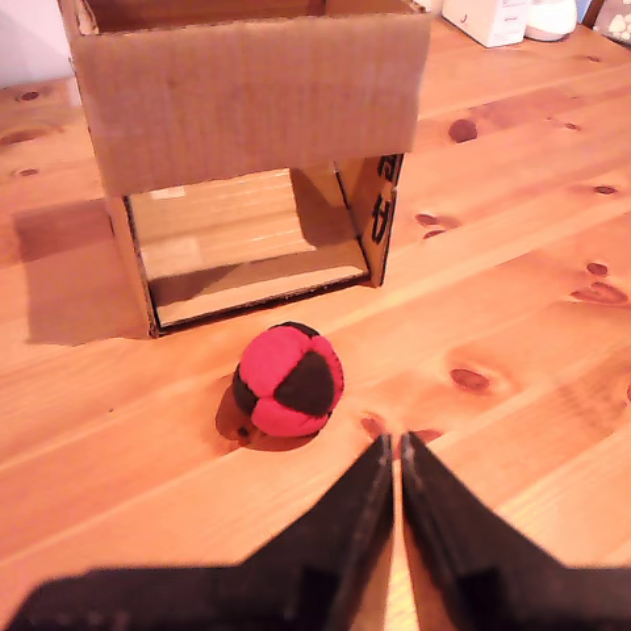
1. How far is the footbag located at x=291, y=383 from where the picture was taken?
28.8 centimetres
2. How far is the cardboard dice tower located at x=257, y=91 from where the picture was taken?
25.8 centimetres
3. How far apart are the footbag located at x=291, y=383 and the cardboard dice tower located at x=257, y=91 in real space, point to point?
13.4 centimetres
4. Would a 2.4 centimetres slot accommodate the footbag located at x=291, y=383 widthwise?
no
